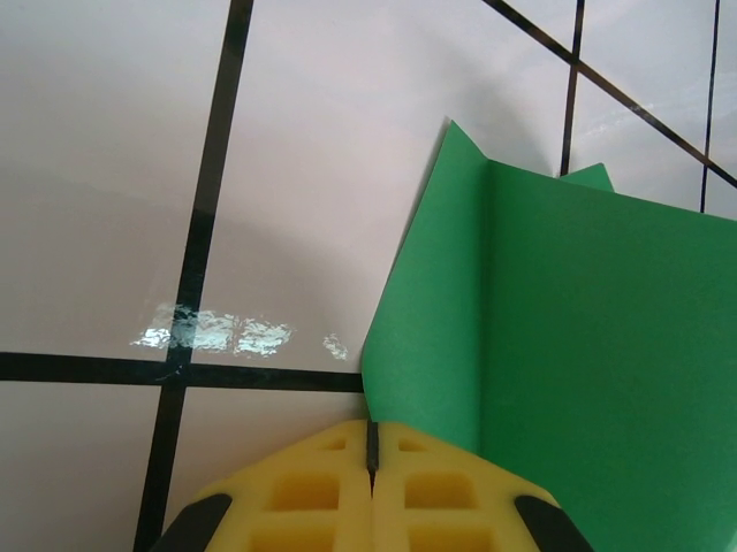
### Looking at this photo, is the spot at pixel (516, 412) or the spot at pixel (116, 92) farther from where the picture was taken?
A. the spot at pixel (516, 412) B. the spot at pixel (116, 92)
A.

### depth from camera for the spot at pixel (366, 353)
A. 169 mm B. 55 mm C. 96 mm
C.

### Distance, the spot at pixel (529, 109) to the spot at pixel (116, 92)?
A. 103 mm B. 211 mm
A.

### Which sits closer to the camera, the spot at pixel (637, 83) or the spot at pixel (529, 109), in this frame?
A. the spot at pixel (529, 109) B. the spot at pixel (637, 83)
A.

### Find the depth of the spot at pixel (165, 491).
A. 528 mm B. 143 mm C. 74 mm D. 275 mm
C.

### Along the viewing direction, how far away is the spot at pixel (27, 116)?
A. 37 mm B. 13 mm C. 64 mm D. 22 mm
C.

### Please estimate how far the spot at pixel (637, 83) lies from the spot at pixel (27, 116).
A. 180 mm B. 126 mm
A.

